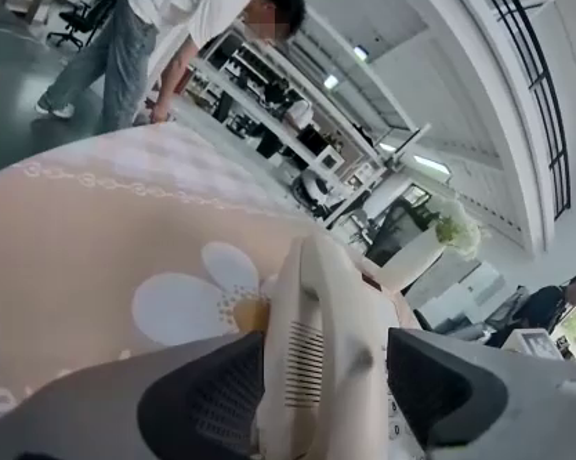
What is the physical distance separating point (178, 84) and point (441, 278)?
4457 millimetres

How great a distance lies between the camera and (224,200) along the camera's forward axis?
0.293 meters

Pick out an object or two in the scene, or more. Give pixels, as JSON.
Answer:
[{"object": "cream handset", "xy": [312, 380]}]

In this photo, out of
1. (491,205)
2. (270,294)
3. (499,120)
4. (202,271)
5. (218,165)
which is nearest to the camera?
(202,271)

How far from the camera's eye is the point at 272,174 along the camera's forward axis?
1.948 m

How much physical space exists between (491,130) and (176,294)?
8.558 ft

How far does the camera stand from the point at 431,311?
2.719m

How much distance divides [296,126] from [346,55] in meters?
1.062

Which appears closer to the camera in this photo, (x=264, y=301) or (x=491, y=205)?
(x=264, y=301)

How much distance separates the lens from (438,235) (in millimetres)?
359

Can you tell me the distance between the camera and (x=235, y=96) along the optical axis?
4.782ft

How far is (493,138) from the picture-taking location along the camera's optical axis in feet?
4.559

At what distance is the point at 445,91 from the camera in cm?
183.1

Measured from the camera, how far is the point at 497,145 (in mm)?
1394

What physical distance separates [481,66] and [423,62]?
40.14 inches

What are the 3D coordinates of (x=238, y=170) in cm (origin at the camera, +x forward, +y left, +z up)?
(40.7, 10.0, 11.6)

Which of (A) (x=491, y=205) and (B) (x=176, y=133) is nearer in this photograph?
(B) (x=176, y=133)

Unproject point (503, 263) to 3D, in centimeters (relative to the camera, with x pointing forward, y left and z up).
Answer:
(222.9, -338.1, -56.8)
